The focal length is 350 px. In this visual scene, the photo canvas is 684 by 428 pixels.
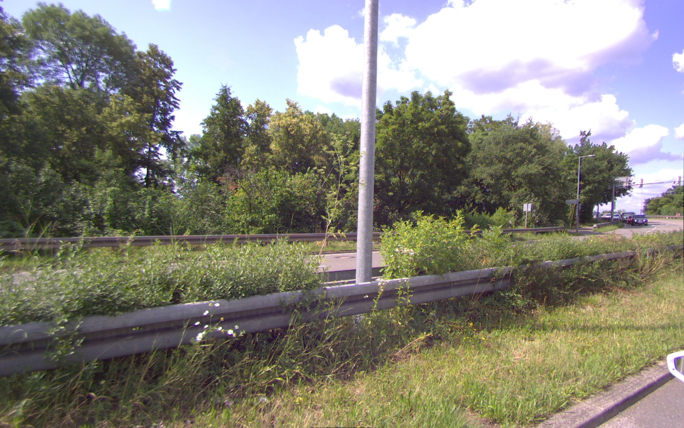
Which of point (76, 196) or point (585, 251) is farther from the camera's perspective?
point (76, 196)

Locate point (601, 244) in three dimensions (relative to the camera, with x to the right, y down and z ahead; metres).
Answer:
(4.96, 0.51, 6.78)

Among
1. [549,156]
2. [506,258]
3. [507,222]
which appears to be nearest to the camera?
[506,258]

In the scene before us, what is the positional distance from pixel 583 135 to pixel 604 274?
5000 cm

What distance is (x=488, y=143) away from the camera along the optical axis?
110ft

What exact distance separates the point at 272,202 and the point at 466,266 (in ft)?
48.4

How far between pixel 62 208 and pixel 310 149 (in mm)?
30844

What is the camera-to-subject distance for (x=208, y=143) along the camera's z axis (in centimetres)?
4208

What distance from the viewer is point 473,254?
190 inches

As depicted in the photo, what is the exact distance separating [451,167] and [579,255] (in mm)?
18203

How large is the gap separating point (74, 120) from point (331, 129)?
34728 millimetres

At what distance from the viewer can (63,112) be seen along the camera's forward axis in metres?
27.9

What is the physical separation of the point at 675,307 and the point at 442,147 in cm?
1763

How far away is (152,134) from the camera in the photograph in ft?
106

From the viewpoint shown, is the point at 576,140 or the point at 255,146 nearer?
the point at 255,146

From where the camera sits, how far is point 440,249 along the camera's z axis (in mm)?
4070

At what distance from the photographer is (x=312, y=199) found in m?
19.5

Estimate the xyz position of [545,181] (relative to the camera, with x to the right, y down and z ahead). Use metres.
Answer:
(18.91, -3.19, 32.92)

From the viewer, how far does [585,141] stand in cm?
4678

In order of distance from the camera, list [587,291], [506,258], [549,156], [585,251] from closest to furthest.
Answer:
[506,258] → [587,291] → [585,251] → [549,156]

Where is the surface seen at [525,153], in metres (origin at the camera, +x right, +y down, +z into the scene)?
(16.31, -5.44, 31.70)

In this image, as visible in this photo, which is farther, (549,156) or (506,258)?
(549,156)

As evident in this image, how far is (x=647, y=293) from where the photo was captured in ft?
19.4
